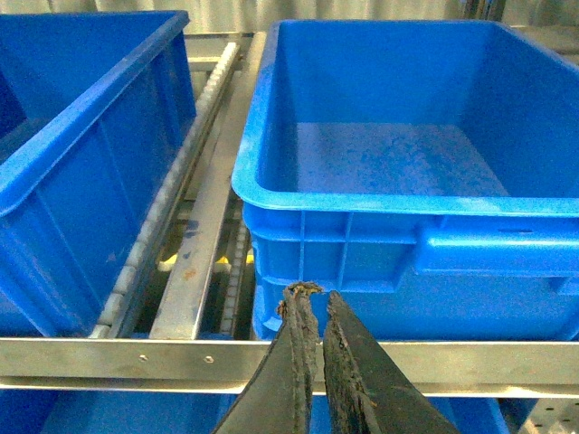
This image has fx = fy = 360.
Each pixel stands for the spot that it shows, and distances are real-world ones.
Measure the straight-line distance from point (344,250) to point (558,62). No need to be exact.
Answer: 37 centimeters
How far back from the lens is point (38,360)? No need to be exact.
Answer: 32 centimeters
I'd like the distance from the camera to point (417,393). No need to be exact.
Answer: 6 centimeters
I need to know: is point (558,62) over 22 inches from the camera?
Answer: No
